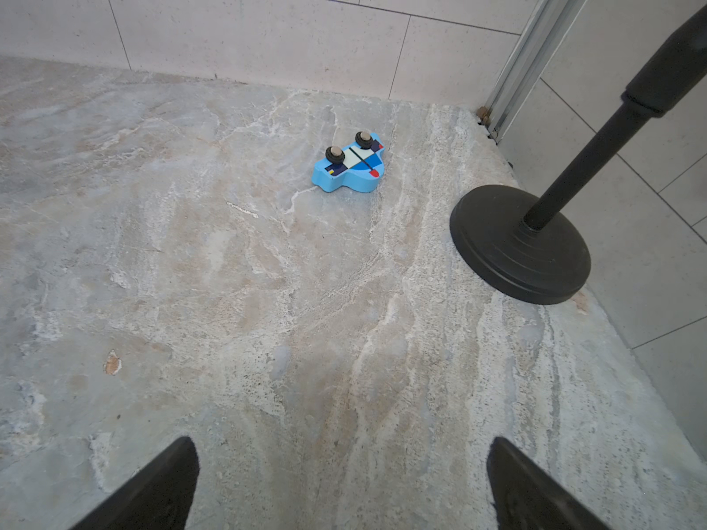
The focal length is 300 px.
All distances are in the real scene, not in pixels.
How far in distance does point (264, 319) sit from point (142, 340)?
0.068 m

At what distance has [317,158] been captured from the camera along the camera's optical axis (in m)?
0.288

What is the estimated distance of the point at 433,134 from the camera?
357 mm

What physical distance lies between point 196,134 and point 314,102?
0.452 feet

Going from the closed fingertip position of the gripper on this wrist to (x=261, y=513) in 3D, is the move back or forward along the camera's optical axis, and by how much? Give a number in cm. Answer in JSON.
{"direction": "forward", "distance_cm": 3.7}

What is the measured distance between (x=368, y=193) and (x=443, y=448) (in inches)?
7.64

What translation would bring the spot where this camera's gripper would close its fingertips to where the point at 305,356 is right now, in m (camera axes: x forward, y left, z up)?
(0.083, 0.025, 0.004)

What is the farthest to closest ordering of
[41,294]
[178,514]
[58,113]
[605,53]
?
1. [605,53]
2. [58,113]
3. [41,294]
4. [178,514]

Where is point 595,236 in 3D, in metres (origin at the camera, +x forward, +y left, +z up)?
(0.307, -0.235, 0.025)

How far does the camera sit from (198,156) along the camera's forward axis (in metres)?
0.258

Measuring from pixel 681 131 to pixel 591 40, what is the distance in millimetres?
135

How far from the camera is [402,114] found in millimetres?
371

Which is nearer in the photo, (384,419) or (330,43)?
(384,419)

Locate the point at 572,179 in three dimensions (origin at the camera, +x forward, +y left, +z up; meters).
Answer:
(0.222, -0.154, 0.056)

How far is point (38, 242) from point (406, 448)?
257 millimetres

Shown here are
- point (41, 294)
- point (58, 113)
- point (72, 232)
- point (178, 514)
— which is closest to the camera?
point (178, 514)

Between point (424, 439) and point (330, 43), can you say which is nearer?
point (424, 439)

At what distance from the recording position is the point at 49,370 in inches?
5.53

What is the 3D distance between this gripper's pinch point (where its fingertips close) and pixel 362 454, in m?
0.071

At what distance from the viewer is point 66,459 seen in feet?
0.400

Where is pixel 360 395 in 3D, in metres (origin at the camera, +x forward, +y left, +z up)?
(0.169, -0.003, -0.071)

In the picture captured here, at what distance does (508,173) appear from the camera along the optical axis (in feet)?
1.114

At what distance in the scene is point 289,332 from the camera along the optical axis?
181mm

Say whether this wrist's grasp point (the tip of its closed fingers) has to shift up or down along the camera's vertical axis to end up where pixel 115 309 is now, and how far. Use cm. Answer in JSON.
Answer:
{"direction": "up", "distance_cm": 3.1}

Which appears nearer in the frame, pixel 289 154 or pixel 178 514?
pixel 178 514

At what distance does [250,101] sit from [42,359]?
11.04 inches

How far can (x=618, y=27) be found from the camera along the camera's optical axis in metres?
0.302
